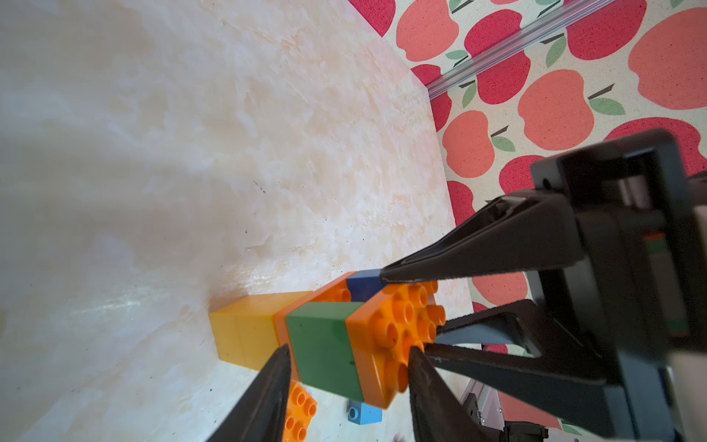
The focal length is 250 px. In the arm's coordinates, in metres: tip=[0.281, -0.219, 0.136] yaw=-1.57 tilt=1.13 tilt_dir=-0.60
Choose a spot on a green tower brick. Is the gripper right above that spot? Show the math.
Green tower brick: pixel (325, 352)
Where the gripper would land: (310, 352)
Error right in the image ≈ 0.004 m
Error up in the image ≈ 0.000 m
Image right, in the arm's axes = (cos(yaw), sin(yaw)) = (cos(-1.57), sin(-1.57)) = (0.001, -1.000)
Image up, in the arm's axes = (-sin(yaw), cos(yaw)) = (1.000, 0.001)
Move = error right · image right + error up · image up = 0.004 · (0.001, -1.000) + 0.000 · (1.000, 0.001) = (0.000, -0.004) m
Target = tip + move = (0.281, -0.219) + (0.000, -0.004) = (0.281, -0.223) m
Length of the move = √(0.000² + (-0.004)²) = 0.004 m
Lined up (within 0.02 m)? 0.004 < 0.02, so yes
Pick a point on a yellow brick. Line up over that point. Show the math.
Yellow brick: pixel (244, 333)
Where the gripper would land: (310, 352)
Error right in the image ≈ 0.001 m
Error up in the image ≈ 0.006 m
Image right, in the arm's axes = (cos(yaw), sin(yaw)) = (cos(-1.57), sin(-1.57)) = (0.001, -1.000)
Image up, in the arm's axes = (-sin(yaw), cos(yaw)) = (1.000, 0.001)
Move = error right · image right + error up · image up = 0.001 · (0.001, -1.000) + 0.006 · (1.000, 0.001) = (0.006, -0.001) m
Target = tip + move = (0.281, -0.219) + (0.006, -0.001) = (0.287, -0.220) m
Length of the move = √(0.006² + (-0.001)²) = 0.006 m
Lined up before the move (within 0.02 m)? 0.006 < 0.02, so yes
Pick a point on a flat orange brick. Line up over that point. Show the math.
Flat orange brick: pixel (333, 293)
Where the gripper would land: (310, 352)
Error right in the image ≈ 0.028 m
Error up in the image ≈ 0.026 m
Image right, in the arm's axes = (cos(yaw), sin(yaw)) = (cos(-1.57), sin(-1.57)) = (0.001, -1.000)
Image up, in the arm's axes = (-sin(yaw), cos(yaw)) = (1.000, 0.001)
Move = error right · image right + error up · image up = 0.028 · (0.001, -1.000) + 0.026 · (1.000, 0.001) = (0.026, -0.028) m
Target = tip + move = (0.281, -0.219) + (0.026, -0.028) = (0.307, -0.247) m
Length of the move = √(0.026² + (-0.028)²) = 0.038 m
Lined up before the move (within 0.02 m)? 0.038 ≥ 0.02, so no
